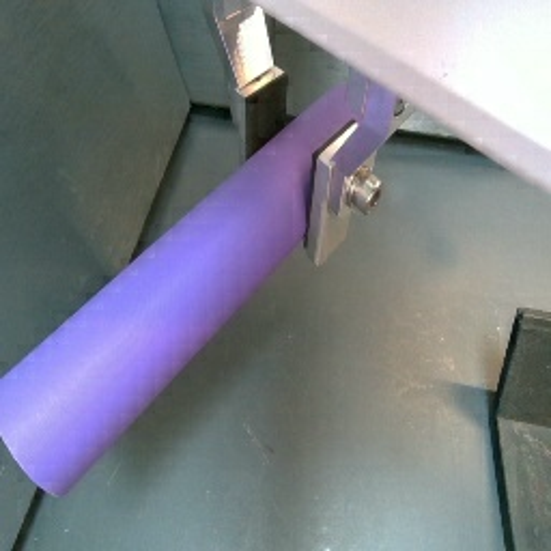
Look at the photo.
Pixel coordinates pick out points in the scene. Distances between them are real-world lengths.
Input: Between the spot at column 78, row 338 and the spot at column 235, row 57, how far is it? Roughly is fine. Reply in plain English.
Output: The estimated distance from the spot at column 78, row 338 to the spot at column 235, row 57 is 99 millimetres.
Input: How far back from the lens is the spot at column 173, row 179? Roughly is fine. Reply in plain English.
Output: The range from the camera to the spot at column 173, row 179 is 240 millimetres.
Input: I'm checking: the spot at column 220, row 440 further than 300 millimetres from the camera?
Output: No.
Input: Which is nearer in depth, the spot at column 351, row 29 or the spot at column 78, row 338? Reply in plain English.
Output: In the comparison between the spot at column 351, row 29 and the spot at column 78, row 338, the closer to the camera is the spot at column 351, row 29.
